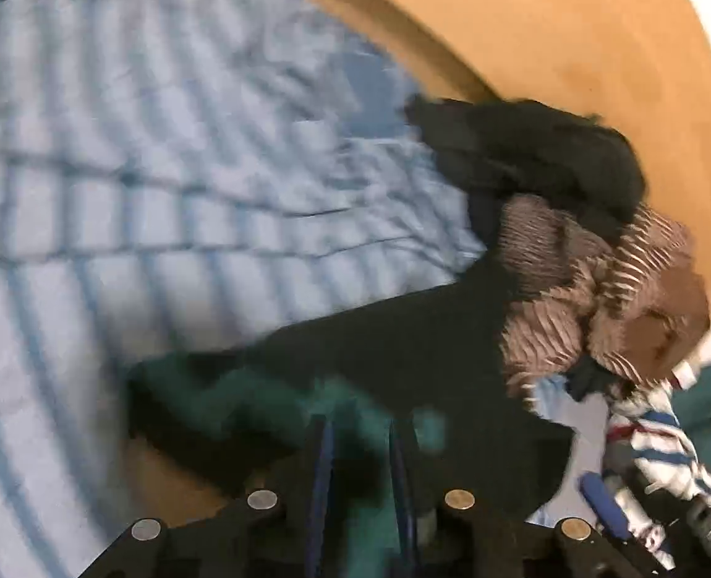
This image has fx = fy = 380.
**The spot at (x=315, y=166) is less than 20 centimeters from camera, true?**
No.

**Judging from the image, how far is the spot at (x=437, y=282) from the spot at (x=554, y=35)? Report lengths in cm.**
34.9 centimeters

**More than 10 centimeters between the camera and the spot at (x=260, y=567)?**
No.

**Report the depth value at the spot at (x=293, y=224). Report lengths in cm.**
Depth: 28.7 centimeters.

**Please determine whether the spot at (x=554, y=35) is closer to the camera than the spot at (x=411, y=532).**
No.

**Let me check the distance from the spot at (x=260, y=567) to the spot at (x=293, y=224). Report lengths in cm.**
About 25.4 centimeters.

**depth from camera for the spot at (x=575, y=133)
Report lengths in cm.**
37.2 centimeters.

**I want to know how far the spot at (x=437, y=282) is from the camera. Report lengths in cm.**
Roughly 39.1 centimeters from the viewpoint.

